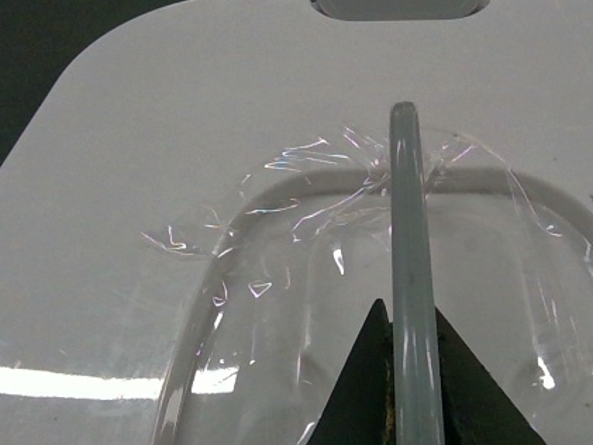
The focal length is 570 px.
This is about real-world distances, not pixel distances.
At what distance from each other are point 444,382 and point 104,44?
17.8 cm

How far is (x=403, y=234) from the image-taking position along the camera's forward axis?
81 millimetres

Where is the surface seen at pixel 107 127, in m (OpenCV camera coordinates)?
(-0.055, -0.028, 0.173)

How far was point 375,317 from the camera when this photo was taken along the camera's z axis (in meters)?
0.08

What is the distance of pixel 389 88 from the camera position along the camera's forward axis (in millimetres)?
169

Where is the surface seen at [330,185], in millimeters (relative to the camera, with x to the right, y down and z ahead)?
(9, -10, 147)

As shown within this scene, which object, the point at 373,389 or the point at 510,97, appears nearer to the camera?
the point at 373,389

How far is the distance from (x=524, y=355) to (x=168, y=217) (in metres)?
0.09

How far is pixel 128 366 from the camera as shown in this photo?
0.12 m

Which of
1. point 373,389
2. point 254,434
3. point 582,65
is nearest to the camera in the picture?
point 373,389

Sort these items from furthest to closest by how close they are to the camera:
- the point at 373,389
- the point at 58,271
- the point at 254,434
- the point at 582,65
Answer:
the point at 582,65 → the point at 58,271 → the point at 254,434 → the point at 373,389

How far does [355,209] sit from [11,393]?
0.272ft

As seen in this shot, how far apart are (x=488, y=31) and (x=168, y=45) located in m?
0.11

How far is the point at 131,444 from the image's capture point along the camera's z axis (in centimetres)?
10.9

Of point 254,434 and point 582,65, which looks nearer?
point 254,434

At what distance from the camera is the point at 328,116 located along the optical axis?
0.540 ft

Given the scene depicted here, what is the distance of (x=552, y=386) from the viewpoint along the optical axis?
107mm

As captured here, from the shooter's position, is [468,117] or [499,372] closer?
[499,372]

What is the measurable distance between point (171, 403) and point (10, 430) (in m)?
0.03

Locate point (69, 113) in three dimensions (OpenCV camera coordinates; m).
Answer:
(-0.069, -0.034, 0.180)

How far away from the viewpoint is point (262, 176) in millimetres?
152

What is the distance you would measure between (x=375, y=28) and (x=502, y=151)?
6.9 centimetres

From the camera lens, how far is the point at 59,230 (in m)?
0.15
